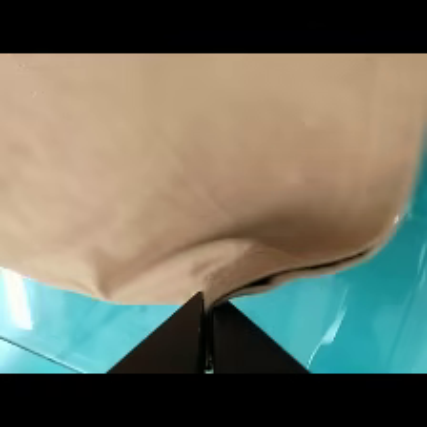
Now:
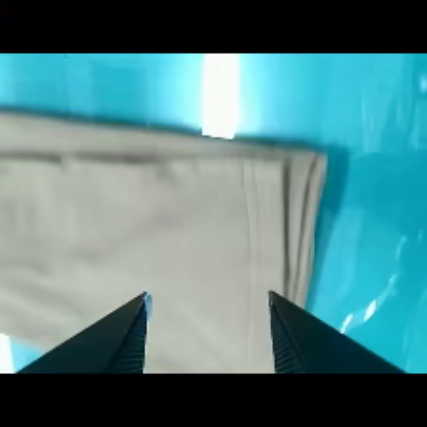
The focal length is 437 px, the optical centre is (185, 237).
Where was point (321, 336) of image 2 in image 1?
on the gripper
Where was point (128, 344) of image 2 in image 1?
on the gripper
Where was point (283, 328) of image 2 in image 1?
on the gripper
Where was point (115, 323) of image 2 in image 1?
on the gripper
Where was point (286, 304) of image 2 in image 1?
on the gripper
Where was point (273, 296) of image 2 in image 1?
on the gripper
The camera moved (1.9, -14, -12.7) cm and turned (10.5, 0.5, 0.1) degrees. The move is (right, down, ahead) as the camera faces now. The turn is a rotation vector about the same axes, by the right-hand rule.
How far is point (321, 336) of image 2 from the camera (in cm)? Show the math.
Same point in image 1: it moves with the camera, so can't triangulate
Depth by eye ≈ 12.4 cm
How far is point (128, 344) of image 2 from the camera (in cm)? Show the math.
Same point in image 1: it moves with the camera, so can't triangulate
Depth by eye ≈ 13.6 cm
